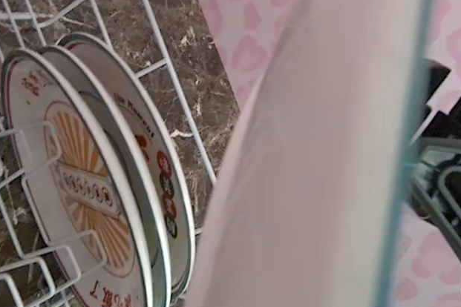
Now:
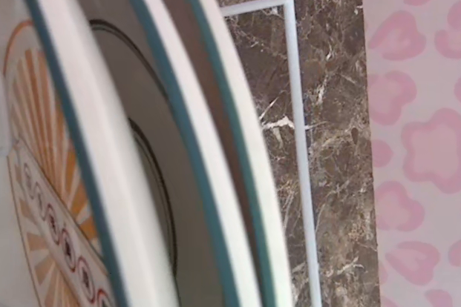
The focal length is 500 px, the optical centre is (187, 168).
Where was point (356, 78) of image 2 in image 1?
[223, 91]
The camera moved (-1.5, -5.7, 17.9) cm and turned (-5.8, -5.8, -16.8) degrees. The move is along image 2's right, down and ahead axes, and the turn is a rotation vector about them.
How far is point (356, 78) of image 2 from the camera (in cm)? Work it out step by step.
In image 1: (223, 91)
Lens distortion: small, but non-square pixels can throw off triangulation
Depth by eye ≈ 52.2 cm
